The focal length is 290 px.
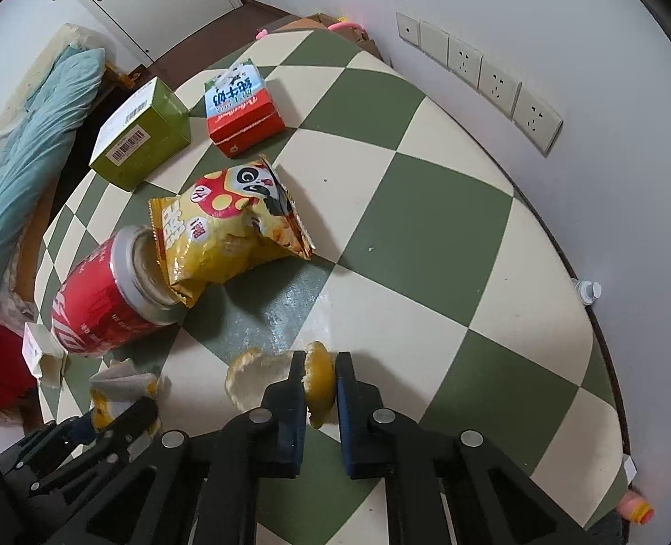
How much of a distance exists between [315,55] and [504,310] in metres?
0.265

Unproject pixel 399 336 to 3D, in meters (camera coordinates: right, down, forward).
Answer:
(0.031, 0.031, 0.135)

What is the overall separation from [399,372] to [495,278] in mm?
68

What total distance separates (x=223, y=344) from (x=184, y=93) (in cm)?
30.3

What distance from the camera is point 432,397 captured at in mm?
122

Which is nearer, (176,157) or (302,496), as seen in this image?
(302,496)

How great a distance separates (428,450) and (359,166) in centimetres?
15.3

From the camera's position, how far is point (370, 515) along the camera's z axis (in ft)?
0.356

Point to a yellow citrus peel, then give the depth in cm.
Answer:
(318,380), 10.6 cm

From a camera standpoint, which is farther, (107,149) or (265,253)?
(107,149)

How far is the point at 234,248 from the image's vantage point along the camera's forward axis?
0.126 m

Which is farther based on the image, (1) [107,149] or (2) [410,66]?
(2) [410,66]

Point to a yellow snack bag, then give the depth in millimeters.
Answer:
(230, 222), 121 millimeters

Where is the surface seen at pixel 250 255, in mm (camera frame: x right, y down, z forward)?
(-42, -9, 136)

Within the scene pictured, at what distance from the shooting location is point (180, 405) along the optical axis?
15.1 centimetres

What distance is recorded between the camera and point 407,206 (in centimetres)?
15.3

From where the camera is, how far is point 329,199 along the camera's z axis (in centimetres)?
16.5

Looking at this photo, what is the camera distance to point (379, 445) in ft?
0.228

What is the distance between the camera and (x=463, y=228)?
5.59 inches
